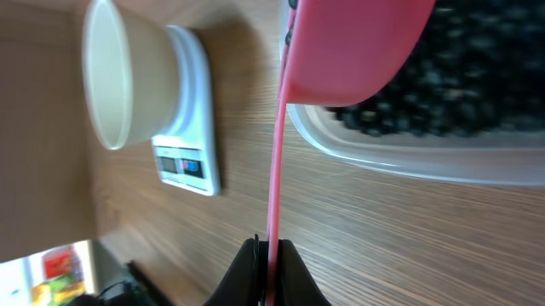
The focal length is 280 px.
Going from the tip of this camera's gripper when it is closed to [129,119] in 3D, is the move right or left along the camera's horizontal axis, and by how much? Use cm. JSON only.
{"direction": "left", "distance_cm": 14.1}

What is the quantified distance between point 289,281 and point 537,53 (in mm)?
130

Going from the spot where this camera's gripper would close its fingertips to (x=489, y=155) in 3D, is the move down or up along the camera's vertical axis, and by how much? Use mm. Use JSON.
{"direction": "up", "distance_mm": 34}

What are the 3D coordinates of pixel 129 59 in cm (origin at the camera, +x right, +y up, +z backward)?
(-13.2, 8.8, -25.7)

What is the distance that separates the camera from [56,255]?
6.733 ft

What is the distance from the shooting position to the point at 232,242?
0.353m

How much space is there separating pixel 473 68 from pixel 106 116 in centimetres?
40.4

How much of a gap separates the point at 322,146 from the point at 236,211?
0.712 feet

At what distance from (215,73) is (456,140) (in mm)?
272

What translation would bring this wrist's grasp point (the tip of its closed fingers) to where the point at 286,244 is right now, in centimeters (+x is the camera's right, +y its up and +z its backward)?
(0.5, 0.6, 0.9)

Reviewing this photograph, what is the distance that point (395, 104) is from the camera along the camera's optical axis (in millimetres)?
138

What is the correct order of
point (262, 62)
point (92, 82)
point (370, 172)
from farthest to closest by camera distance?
point (92, 82) → point (262, 62) → point (370, 172)

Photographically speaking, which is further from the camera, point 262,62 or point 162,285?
point 162,285

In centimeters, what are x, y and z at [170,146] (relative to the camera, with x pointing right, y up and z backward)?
(-14.3, 0.9, -40.0)

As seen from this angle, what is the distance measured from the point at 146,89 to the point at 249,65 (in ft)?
0.352

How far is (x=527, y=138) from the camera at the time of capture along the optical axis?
110mm

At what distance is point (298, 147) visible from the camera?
0.253 metres

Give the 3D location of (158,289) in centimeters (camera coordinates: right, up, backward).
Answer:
(-23.6, -29.2, -58.4)

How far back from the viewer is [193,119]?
0.336 metres

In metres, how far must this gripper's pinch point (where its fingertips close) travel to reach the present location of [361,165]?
0.065

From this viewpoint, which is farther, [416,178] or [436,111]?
[416,178]

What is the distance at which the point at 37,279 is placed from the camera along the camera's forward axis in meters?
2.056

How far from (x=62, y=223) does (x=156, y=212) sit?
2.081 feet

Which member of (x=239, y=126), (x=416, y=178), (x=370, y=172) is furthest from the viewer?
(x=239, y=126)

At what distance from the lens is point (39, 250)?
890mm

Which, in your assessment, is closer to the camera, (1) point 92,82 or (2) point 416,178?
(2) point 416,178

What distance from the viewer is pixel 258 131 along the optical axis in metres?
0.290
